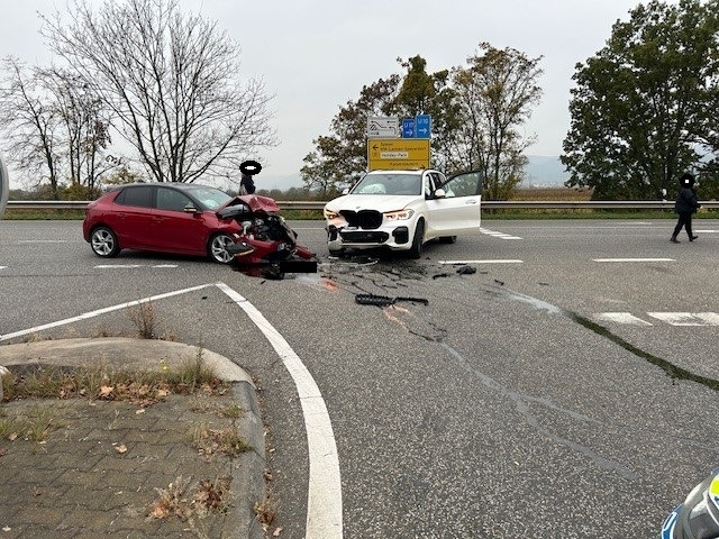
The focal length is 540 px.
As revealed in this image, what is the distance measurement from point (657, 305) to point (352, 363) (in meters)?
4.48

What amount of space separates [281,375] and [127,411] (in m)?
1.30

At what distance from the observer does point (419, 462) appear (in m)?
3.19

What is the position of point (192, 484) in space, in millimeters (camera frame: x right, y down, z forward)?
(-848, 1093, 2754)

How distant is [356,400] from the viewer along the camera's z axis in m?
4.06

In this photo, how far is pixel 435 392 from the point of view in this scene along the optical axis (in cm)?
421

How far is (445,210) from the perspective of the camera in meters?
11.4

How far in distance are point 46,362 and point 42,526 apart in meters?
2.27

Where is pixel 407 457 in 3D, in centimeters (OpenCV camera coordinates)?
(29, 113, 325)

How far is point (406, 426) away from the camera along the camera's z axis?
12.0 ft

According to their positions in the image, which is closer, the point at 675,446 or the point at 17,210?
the point at 675,446

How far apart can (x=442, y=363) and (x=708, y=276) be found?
21.4 ft

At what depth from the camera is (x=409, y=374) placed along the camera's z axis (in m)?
4.60

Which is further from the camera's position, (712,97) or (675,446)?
(712,97)

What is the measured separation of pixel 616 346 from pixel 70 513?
15.8 ft

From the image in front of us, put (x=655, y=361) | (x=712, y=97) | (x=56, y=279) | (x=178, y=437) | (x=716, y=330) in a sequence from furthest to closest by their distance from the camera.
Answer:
1. (x=712, y=97)
2. (x=56, y=279)
3. (x=716, y=330)
4. (x=655, y=361)
5. (x=178, y=437)

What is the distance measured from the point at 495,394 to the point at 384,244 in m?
5.97

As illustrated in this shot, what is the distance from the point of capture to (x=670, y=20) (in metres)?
31.9

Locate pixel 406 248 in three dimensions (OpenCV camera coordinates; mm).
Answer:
(868, -387, 10094)

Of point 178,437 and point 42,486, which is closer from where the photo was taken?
point 42,486

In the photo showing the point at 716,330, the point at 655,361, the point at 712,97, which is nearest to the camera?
the point at 655,361

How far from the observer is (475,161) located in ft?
91.5

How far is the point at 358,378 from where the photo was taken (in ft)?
14.7
